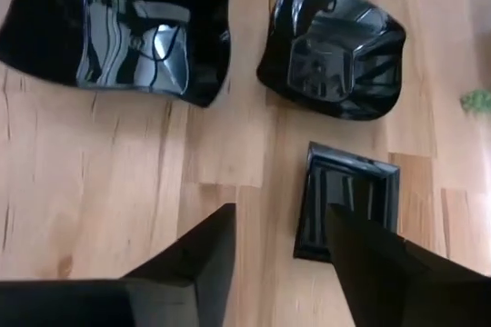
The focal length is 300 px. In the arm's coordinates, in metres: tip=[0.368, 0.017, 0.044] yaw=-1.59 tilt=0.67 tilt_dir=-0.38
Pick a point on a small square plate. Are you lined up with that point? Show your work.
Small square plate: at (343, 196)
Going straight down, the gripper lands at: (249, 222)
Offset right in the image ≈ 0.056 m
Offset up in the image ≈ 0.016 m
Image right, in the arm's axes = (cos(yaw), sin(yaw)) = (cos(-1.59), sin(-1.59)) = (-0.019, -1.000)
Image up, in the arm's axes = (-sin(yaw), cos(yaw)) = (1.000, -0.019)
Move = offset right × image right + offset up × image up = 0.056 × (-0.019, -1.000) + 0.016 × (1.000, -0.019) = (0.015, -0.056) m
New position = tip + move = (0.368, 0.017) + (0.015, -0.056) = (0.383, -0.039) m
Distance to move = √(0.015² + (-0.056)²) = 0.058 m
Lined up (within 0.02 m)? 0.058 ≥ 0.02, so no
